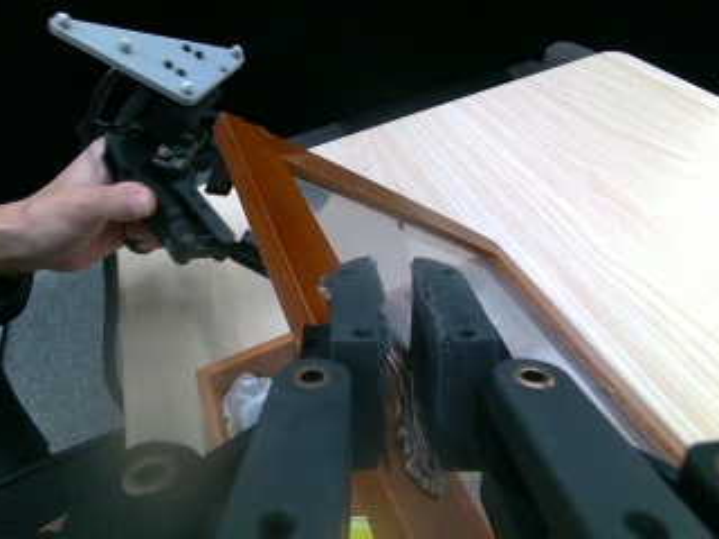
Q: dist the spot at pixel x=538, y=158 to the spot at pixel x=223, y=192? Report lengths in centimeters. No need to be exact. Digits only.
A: 30
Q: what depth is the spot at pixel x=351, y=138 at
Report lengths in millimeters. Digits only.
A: 530
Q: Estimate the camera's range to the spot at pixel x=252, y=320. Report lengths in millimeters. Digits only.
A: 377
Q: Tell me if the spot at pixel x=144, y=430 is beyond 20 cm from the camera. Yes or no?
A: Yes
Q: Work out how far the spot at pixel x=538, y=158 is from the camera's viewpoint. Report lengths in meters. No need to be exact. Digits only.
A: 0.46
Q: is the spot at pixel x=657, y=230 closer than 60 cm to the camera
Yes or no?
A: Yes
